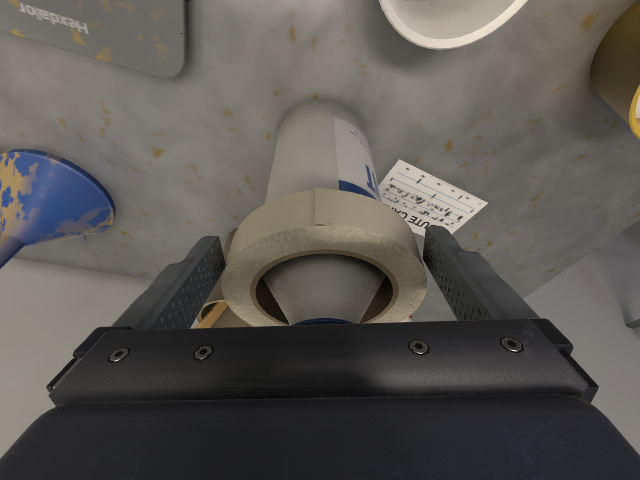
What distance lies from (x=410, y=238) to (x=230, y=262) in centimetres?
8.9

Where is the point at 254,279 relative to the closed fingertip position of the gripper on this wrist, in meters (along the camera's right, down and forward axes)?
(-0.035, 0.017, -0.011)

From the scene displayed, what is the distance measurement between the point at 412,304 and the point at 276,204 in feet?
0.316

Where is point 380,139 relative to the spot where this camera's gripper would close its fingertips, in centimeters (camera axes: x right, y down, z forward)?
(5.8, -10.1, 12.2)

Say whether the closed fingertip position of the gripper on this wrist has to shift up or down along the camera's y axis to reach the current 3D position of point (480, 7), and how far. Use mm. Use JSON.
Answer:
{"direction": "up", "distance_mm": 137}

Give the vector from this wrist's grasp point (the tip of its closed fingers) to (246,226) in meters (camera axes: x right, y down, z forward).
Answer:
(-0.038, -0.011, -0.016)

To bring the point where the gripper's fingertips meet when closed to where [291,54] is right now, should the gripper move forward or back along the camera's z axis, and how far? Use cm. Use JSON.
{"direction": "forward", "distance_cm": 7.0}

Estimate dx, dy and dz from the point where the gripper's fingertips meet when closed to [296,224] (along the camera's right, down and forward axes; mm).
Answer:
(-11, -11, -36)

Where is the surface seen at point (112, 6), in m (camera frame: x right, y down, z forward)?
(-0.139, -0.156, 0.198)

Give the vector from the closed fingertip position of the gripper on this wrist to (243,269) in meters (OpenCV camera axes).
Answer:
(-0.039, 0.011, -0.017)

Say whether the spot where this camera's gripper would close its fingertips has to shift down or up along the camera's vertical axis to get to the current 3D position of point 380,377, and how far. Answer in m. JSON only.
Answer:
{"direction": "down", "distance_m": 0.025}

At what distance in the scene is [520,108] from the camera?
265mm

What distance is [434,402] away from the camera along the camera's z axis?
0.056 meters

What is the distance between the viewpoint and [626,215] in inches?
14.09

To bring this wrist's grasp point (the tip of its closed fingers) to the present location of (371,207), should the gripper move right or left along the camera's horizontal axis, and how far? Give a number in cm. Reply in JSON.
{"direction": "right", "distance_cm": 2.4}

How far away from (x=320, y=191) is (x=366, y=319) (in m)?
0.091

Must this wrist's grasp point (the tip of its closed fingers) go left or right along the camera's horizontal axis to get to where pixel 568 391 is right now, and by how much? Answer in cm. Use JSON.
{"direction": "right", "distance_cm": 4.8}

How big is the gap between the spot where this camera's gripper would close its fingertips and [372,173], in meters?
0.076

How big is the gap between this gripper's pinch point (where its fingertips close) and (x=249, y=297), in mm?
49

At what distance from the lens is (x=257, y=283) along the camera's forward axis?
0.168 m
